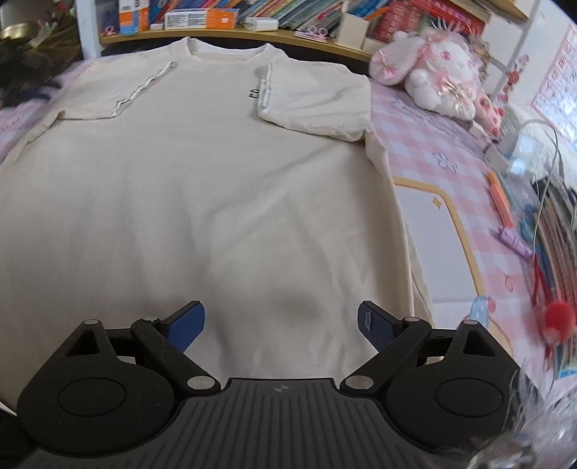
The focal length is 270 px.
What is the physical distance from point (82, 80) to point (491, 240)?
0.662m

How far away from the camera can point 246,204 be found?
212 mm

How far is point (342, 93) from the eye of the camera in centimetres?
34.1

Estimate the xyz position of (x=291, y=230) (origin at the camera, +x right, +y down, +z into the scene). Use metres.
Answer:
(0.009, -0.008, 0.205)

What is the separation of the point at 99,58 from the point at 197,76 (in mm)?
309

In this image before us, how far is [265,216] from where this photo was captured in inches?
8.19

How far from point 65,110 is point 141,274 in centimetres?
30.2

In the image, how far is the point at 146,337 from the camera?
76 millimetres

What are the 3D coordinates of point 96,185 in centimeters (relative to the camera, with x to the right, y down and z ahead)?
(-16.5, -5.0, 19.8)

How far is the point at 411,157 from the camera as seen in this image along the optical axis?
0.301m

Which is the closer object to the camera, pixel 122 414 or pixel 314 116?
pixel 122 414

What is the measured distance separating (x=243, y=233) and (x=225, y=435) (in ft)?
0.534

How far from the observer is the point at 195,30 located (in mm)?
391

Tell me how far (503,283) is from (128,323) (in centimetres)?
35.2

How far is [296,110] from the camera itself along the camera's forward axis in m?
0.296

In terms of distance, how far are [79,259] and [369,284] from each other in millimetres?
219

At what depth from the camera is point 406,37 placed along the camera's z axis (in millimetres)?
364

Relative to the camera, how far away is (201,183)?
0.217 metres

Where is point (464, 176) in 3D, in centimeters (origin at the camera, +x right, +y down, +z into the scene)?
(26.5, -9.2, 31.1)

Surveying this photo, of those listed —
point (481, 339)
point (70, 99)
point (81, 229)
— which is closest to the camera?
point (481, 339)

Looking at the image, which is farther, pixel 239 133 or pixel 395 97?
pixel 395 97

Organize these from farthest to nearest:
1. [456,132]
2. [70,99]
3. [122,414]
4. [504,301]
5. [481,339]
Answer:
[456,132] → [70,99] → [504,301] → [481,339] → [122,414]

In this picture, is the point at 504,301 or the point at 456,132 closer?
the point at 504,301
